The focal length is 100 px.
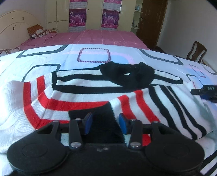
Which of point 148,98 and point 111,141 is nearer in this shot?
point 111,141

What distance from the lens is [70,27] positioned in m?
1.79

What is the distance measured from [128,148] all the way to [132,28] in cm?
280.5

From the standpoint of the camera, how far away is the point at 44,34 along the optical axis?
4.100 ft

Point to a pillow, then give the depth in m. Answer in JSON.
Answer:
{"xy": [36, 31], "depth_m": 1.116}

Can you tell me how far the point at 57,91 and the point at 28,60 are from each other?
0.23m

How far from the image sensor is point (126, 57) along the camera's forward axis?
0.31 m

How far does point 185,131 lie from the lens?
0.14 m

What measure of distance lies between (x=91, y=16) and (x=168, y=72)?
7.059 ft

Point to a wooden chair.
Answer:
(196, 53)

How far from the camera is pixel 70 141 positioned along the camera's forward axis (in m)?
0.06

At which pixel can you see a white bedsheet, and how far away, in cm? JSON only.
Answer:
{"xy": [40, 59], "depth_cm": 26.5}

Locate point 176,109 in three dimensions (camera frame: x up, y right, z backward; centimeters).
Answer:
(-3.6, 14.8, -17.0)

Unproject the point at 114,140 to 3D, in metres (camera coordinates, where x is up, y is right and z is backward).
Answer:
(-0.066, 0.012, -0.123)

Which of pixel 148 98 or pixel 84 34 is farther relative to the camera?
pixel 84 34

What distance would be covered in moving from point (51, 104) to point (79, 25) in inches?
88.54

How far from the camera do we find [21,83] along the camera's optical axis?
0.17 meters

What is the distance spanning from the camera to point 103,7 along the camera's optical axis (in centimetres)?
155.8

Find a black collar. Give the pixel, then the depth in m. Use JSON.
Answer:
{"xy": [127, 74], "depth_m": 0.233}

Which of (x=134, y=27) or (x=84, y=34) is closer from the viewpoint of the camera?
(x=84, y=34)

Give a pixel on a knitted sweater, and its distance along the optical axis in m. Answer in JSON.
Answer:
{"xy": [84, 94], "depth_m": 0.177}

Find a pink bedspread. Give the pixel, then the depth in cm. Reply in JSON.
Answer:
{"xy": [88, 37], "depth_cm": 109.6}

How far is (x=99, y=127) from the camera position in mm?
137
